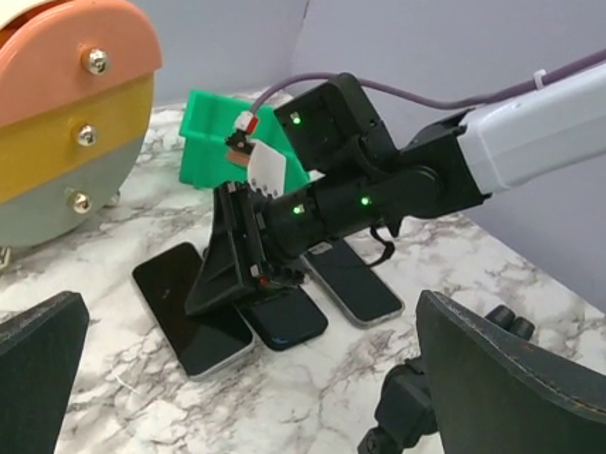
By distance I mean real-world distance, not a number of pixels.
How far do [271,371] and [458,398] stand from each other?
0.42 m

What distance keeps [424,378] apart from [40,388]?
185 millimetres

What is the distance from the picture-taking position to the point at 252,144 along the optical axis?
0.53 metres

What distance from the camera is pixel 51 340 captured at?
124 millimetres

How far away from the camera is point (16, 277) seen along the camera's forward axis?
51.7 cm

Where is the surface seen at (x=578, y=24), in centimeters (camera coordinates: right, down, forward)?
(34.1, -25.1, 70.2)

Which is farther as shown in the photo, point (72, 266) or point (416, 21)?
point (416, 21)

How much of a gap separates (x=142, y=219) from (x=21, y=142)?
0.21 meters

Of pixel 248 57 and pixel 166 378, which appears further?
pixel 248 57

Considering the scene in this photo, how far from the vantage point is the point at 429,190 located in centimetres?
41.1

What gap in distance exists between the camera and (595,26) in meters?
0.69

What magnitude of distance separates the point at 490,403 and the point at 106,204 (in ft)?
1.97

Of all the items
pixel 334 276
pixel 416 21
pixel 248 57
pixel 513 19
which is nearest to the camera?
pixel 334 276

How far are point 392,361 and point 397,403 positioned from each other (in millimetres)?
330

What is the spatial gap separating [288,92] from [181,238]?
1.591ft

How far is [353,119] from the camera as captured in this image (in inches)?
16.50

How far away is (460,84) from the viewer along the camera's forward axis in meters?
0.83

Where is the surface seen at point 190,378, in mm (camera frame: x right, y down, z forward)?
(-99, 134, 483)

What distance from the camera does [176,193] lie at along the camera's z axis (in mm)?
694

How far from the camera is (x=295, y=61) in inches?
40.71

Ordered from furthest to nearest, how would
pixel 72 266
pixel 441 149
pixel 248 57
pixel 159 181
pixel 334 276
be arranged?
pixel 248 57 > pixel 159 181 > pixel 334 276 > pixel 72 266 > pixel 441 149

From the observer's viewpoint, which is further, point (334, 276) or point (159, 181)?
point (159, 181)

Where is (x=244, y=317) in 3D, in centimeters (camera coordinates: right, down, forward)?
(-5.8, 9.0, 54.6)
